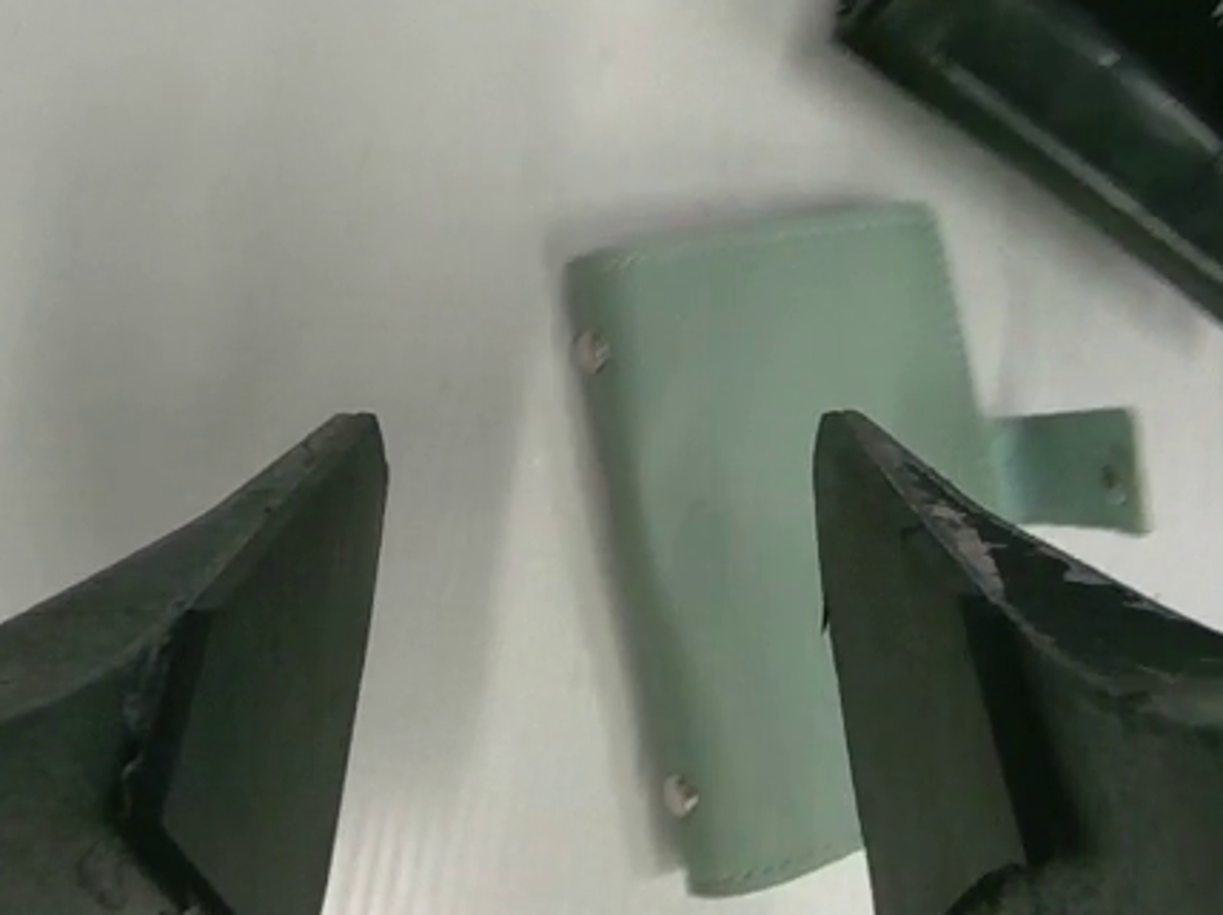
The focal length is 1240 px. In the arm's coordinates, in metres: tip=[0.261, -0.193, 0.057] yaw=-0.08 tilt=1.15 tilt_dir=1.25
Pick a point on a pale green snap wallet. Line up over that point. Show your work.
Pale green snap wallet: at (759, 326)
Going straight down, the gripper lands at: (464, 467)
Gap right in the picture ~ 0.043 m
Gap up in the picture ~ 0.022 m
Picture right, in the arm's axes = (cos(yaw), sin(yaw)) = (cos(-0.08), sin(-0.08)) = (0.997, -0.080)
Picture up, in the arm's axes = (-sin(yaw), cos(yaw)) = (0.080, 0.997)
Move = gap right * picture right + gap up * picture up = 0.043 * (0.997, -0.080) + 0.022 * (0.080, 0.997) = (0.045, 0.018) m
Target = tip + move = (0.261, -0.193) + (0.045, 0.018) = (0.306, -0.175) m
Distance to move = sqrt(0.045**2 + 0.018**2) = 0.048 m
Lined up before moving (within 0.02 m)? 0.048 >= 0.02, so no
